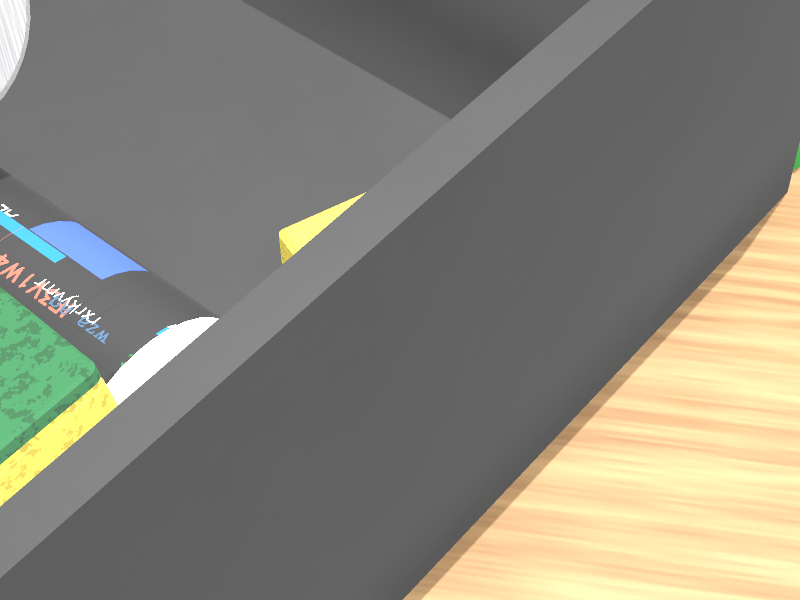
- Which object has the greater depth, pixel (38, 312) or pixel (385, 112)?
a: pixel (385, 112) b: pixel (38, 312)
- a
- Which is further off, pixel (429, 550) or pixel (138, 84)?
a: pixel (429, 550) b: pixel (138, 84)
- b
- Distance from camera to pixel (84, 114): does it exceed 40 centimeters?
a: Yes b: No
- a
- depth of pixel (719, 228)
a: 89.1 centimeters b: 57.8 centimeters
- b
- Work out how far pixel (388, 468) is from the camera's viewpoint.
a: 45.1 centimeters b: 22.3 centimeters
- a
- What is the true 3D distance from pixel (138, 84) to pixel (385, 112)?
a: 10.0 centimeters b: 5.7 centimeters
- a
